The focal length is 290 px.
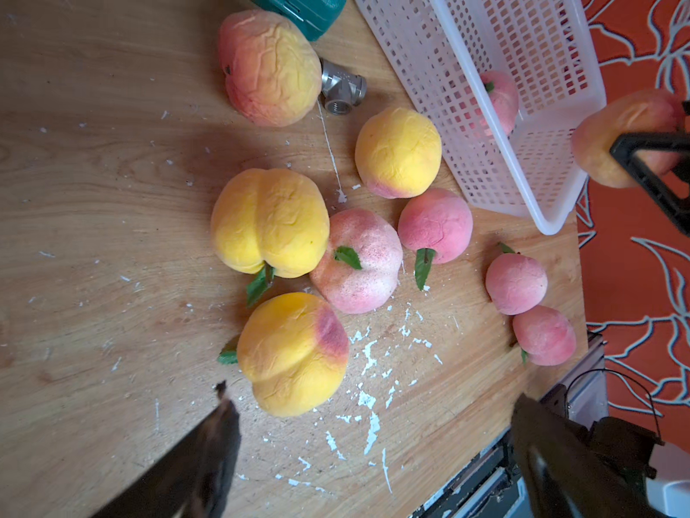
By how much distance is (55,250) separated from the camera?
19.0 centimetres

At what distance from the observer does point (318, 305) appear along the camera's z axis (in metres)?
0.214

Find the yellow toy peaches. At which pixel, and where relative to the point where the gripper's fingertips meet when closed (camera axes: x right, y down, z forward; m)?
(271, 220), offset (-0.051, -0.070, 0.084)

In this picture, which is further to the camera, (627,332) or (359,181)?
(627,332)

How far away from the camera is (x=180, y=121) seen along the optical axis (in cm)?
22.0

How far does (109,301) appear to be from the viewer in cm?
20.3

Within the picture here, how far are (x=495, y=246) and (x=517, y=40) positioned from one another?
26.6 centimetres

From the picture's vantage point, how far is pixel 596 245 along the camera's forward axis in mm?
607

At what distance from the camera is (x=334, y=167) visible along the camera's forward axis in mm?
284

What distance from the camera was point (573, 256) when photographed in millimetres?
548

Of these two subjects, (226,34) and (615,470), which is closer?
(226,34)

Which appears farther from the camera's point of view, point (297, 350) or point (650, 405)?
point (650, 405)

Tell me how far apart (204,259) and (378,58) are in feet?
0.856

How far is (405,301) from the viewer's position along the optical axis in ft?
1.076

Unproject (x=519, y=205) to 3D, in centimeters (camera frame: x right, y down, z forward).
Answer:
(19.1, -5.5, 30.1)

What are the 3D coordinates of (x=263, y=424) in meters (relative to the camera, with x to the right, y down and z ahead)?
(-0.067, 0.129, 0.252)

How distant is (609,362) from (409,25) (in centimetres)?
77.9

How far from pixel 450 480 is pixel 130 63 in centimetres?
51.1
